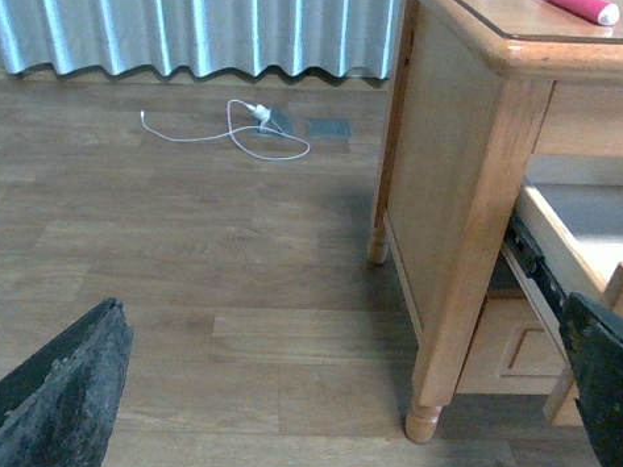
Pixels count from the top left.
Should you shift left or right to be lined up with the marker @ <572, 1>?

Right

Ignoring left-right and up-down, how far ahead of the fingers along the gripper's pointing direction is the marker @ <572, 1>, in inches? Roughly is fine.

About 15 in

